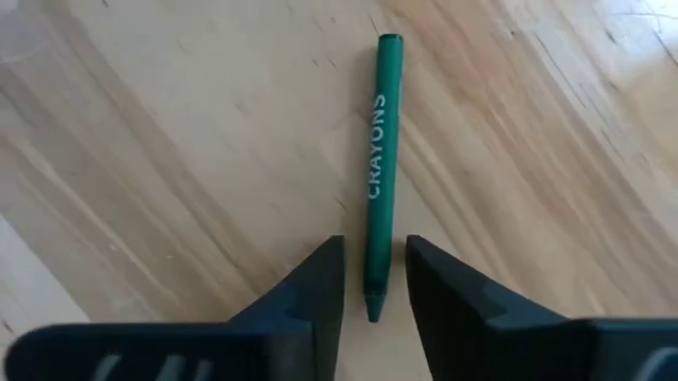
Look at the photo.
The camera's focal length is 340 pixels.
1. Which vertical way does the arm shift, in its camera's picture, to aim straight at the green crayon located at x=379, y=127?
A) up
B) down
A
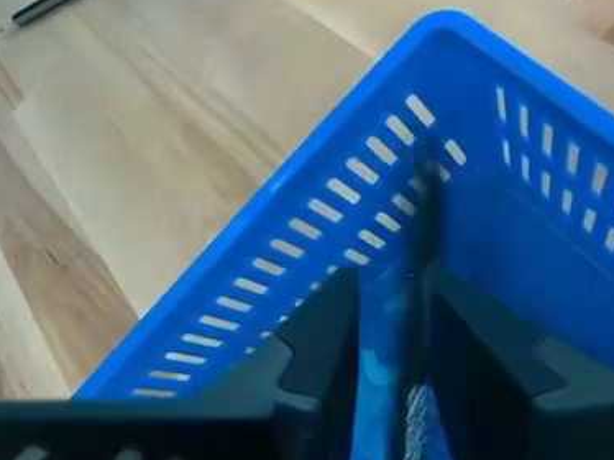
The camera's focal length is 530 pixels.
2. Which vertical way does the arm shift, in its camera's picture, to aim straight at the slim blue pen located at x=404, y=393?
A) down
B) up
A
